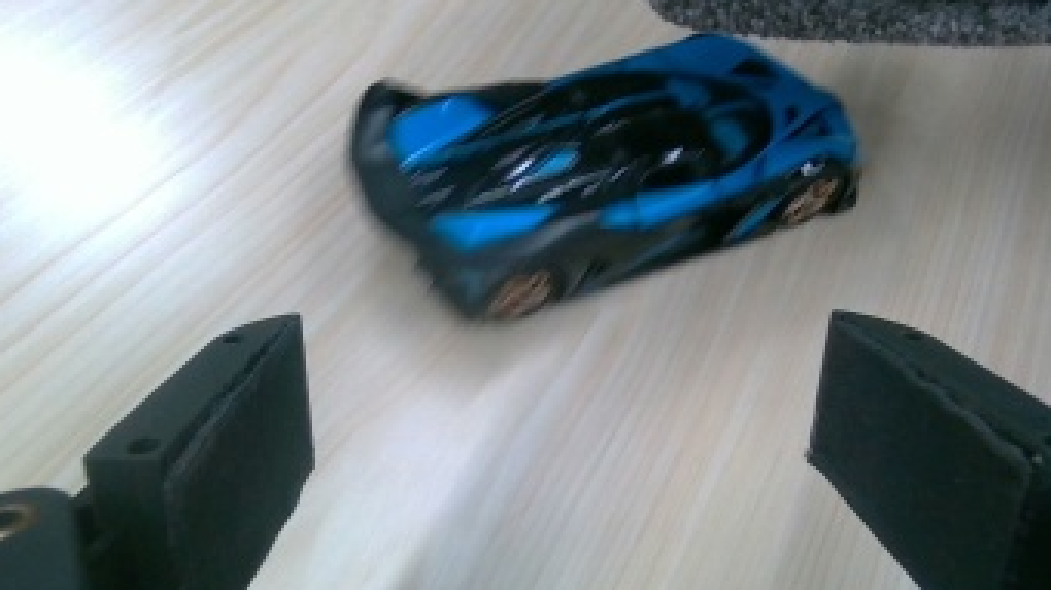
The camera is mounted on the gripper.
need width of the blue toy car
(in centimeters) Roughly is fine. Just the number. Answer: 6
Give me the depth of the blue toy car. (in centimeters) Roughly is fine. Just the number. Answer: 17
